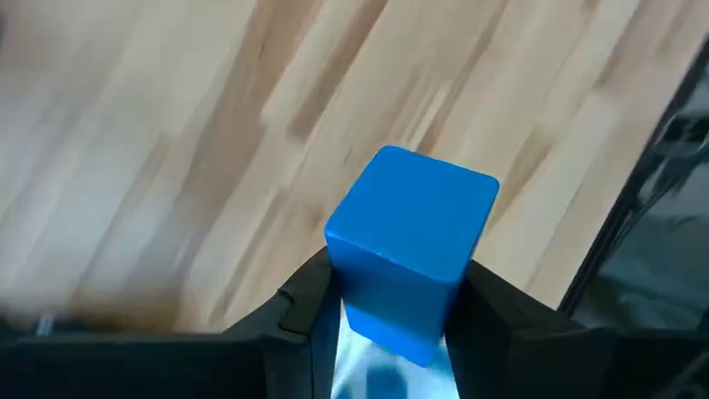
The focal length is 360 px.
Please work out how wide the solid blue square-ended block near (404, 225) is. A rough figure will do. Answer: About 3 cm.
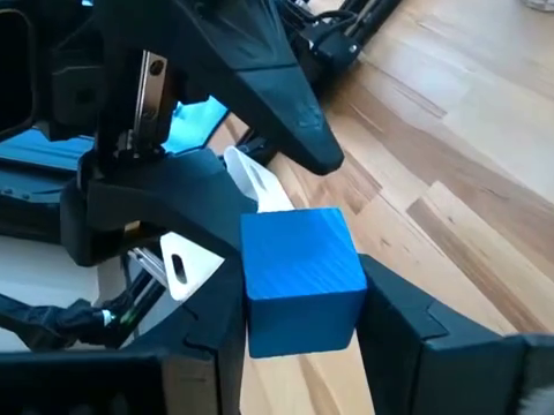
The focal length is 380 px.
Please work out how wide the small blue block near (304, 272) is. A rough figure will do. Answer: About 3 cm.
